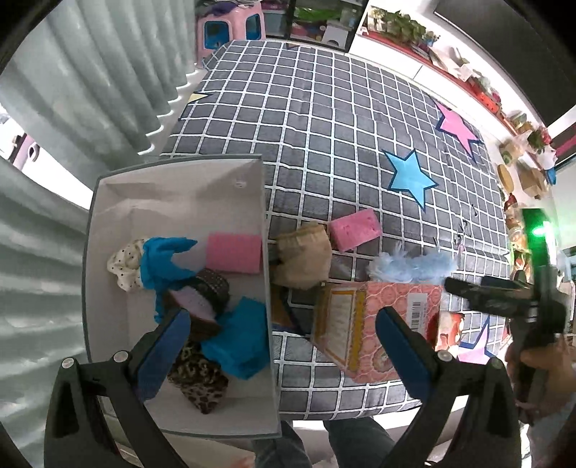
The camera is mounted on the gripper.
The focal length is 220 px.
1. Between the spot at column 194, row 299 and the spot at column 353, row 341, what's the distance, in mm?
148 millimeters
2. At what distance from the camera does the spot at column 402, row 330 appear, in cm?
8.0 centimeters
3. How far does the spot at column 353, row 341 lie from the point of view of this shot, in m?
0.147 meters
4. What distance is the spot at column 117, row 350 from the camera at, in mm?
192 millimeters
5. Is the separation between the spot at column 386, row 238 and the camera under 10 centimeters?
nope
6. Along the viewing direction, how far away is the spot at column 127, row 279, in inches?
7.9 inches
